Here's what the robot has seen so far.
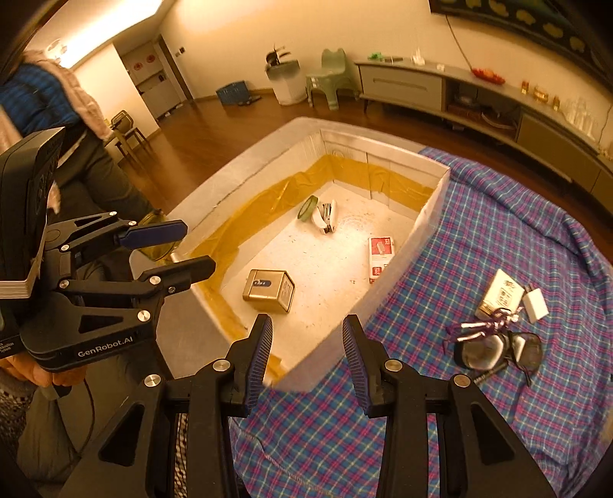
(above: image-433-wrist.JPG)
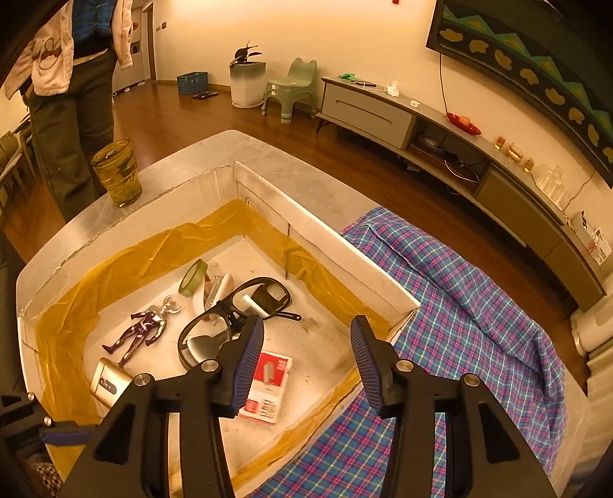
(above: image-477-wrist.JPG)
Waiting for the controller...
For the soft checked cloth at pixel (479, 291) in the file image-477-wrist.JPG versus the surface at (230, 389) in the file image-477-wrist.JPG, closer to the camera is the surface at (230, 389) in the file image-477-wrist.JPG.
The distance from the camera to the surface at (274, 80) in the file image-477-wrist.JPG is 1.439 m.
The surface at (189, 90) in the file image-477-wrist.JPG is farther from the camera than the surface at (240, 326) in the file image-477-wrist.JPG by 1.880 m.
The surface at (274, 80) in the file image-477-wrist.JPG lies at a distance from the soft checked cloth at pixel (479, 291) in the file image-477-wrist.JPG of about 1.916 m.
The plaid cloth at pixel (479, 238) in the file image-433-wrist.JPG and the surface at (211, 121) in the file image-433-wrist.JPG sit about 3.092 m from each other.
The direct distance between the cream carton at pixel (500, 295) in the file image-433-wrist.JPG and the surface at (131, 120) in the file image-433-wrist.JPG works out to 4.568 m.
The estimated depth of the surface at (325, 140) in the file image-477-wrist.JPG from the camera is 1.476 m.
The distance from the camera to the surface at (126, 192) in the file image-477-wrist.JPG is 0.322 m.
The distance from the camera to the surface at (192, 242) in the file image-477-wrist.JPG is 0.242 m.
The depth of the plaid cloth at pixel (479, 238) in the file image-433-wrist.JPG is 0.298 m.
